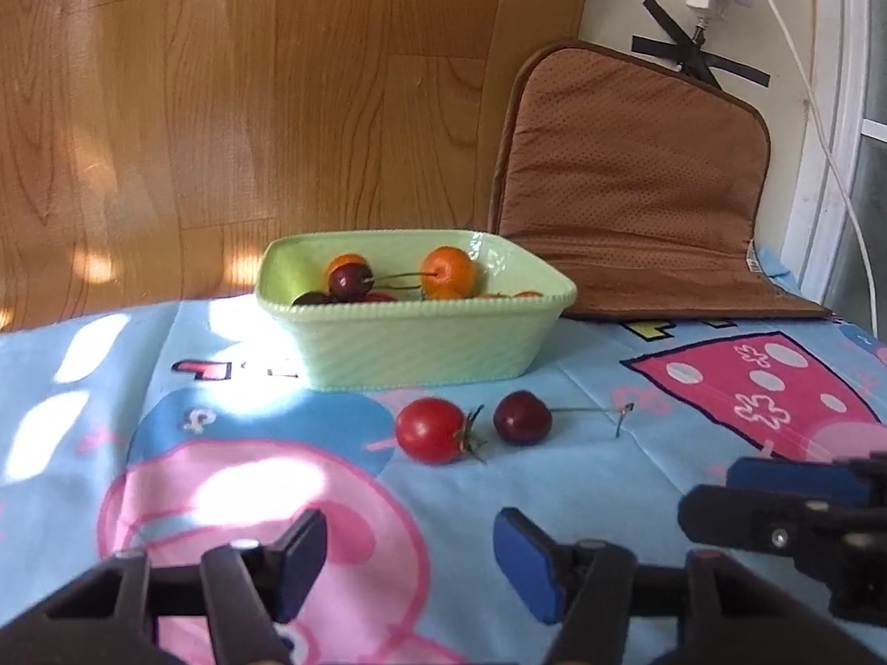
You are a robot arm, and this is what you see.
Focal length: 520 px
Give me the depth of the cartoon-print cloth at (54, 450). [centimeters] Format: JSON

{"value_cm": 21.6}

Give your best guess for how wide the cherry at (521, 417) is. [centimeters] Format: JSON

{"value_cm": 2.6}

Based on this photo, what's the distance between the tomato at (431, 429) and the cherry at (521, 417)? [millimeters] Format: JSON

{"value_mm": 46}

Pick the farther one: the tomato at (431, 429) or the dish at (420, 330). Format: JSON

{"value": "dish"}

